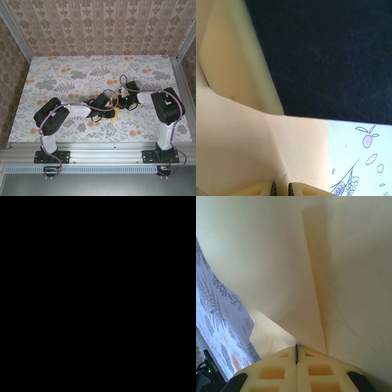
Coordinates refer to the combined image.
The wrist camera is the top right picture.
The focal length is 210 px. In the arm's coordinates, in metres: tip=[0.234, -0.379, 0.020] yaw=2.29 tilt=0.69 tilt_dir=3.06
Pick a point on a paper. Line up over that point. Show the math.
Paper: at (213, 120)
Where the gripper would land: (277, 188)
Error right in the picture: about -0.030 m
Error up in the picture: about 0.033 m
Picture right, in the arm's axes = (cos(yaw), sin(yaw)) = (cos(2.29), sin(2.29)) = (-0.659, 0.752)
Picture up, in the arm's axes = (-sin(yaw), cos(yaw)) = (-0.752, -0.659)
Move = error right * picture right + error up * picture up = -0.030 * (-0.659, 0.752) + 0.033 * (-0.752, -0.659) = (-0.005, -0.044) m
New position = tip + move = (0.234, -0.379) + (-0.005, -0.044) = (0.229, -0.423) m
Distance to move = sqrt((-0.005)^2 + (-0.044)^2) = 0.044 m
Lined up to begin with (within 0.02 m)? 0.044 >= 0.02, so no
